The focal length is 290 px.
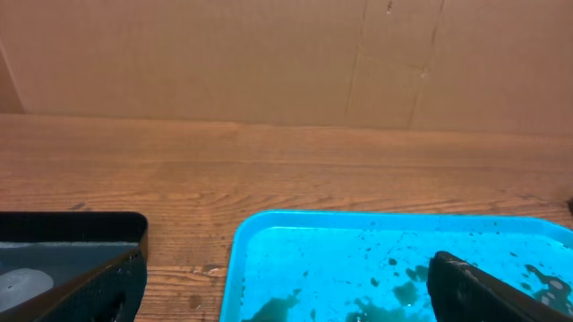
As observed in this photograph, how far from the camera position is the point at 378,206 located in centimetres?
39.8

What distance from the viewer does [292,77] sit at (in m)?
0.574

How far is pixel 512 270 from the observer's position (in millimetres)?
308

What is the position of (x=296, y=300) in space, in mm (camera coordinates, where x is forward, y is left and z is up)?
(264, -9, -126)

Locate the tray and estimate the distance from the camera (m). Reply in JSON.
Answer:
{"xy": [358, 217], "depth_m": 0.352}

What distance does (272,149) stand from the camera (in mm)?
518

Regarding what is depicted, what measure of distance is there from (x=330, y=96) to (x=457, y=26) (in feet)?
0.877

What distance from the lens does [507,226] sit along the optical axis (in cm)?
36.0

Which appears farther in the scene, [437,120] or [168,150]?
[437,120]

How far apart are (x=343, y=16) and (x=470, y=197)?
0.372m

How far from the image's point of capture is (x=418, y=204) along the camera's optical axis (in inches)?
15.97

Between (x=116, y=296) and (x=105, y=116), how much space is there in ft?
2.053

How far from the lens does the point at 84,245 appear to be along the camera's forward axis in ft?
0.977

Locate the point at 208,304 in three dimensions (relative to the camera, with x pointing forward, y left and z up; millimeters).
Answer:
(258, 70, -127)

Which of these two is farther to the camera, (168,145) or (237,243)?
(168,145)

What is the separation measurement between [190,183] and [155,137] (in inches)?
6.84

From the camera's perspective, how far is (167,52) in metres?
0.541

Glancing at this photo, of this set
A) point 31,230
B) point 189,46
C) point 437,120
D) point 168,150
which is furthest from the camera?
point 437,120
